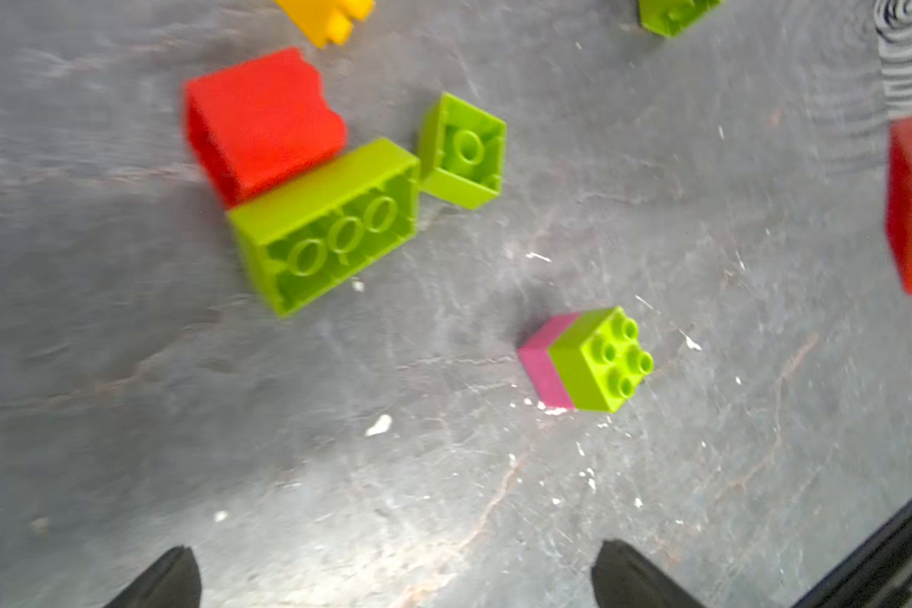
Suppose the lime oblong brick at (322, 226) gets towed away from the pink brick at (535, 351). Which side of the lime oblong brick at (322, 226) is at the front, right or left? left
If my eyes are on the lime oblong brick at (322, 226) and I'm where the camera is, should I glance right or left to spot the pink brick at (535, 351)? right
